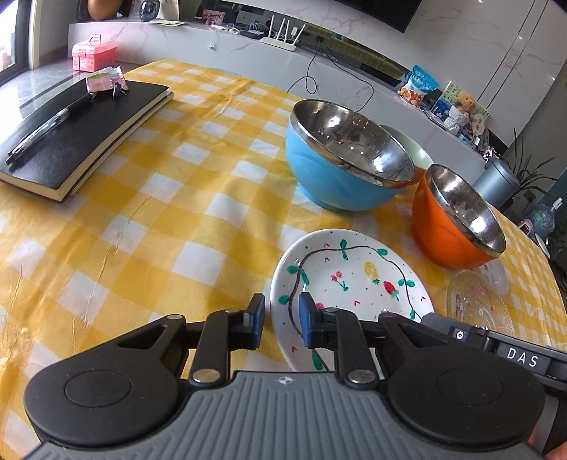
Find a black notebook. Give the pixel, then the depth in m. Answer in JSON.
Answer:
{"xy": [78, 134], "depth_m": 0.171}

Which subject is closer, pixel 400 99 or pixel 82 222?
pixel 82 222

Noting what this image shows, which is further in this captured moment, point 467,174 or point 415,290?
point 467,174

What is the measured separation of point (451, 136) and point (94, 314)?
1714mm

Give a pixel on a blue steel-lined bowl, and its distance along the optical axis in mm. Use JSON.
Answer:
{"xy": [340, 166], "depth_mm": 182}

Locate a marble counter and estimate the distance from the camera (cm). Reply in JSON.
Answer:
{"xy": [248, 42], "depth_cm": 110.8}

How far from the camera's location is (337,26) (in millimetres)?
1145

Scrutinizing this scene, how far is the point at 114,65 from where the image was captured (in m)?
1.14

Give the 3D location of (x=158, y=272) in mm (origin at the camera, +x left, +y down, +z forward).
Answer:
(80, 23, 155)

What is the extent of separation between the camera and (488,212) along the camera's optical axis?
25.4 cm

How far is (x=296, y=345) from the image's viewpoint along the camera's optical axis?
0.475ft

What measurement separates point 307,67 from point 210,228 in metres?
1.32

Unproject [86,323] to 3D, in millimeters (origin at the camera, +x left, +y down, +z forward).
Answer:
(116, 51, 116)

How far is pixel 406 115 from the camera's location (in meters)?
1.25

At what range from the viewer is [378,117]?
1293 millimetres

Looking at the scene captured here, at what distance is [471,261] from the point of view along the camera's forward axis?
213 millimetres

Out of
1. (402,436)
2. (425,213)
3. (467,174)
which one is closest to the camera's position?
(402,436)

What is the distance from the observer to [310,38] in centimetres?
121.0

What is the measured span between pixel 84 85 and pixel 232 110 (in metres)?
0.21

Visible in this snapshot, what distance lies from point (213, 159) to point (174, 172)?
0.141ft
